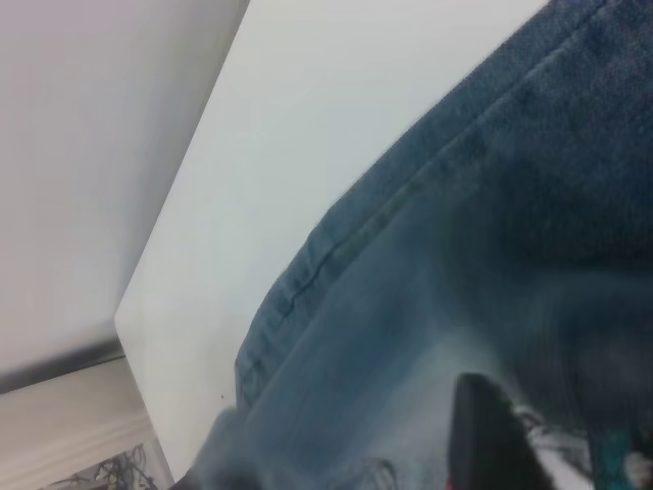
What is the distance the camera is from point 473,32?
228mm

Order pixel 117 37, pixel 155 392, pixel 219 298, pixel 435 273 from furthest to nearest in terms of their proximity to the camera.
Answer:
pixel 155 392 > pixel 219 298 > pixel 117 37 > pixel 435 273

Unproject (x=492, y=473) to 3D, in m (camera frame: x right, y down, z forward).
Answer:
(0.024, 0.032, 0.089)

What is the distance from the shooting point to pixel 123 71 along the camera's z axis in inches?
16.39

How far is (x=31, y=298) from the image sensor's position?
0.670 meters

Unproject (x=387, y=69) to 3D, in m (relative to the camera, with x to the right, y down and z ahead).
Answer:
(0.029, -0.079, 0.272)

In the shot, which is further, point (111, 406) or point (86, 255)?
point (111, 406)

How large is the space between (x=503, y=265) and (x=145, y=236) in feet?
1.626

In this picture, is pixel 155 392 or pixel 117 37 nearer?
pixel 117 37

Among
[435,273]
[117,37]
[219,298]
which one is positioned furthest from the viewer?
[219,298]

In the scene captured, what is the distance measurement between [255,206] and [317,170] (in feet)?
0.292

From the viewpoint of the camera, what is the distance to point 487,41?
22.4cm

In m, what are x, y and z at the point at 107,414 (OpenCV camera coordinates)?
(-0.298, 0.230, 0.874)

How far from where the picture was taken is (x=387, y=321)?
1.017 feet

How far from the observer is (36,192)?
19.58 inches

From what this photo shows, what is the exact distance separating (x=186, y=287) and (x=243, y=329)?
11.5 cm

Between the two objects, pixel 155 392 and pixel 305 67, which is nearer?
pixel 305 67

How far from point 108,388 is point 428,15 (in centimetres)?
78.9

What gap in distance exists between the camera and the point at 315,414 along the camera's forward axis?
1.234ft

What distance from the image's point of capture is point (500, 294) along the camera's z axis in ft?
0.814

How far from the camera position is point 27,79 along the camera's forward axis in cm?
38.2

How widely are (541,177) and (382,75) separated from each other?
0.292ft

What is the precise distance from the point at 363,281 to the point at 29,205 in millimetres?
328
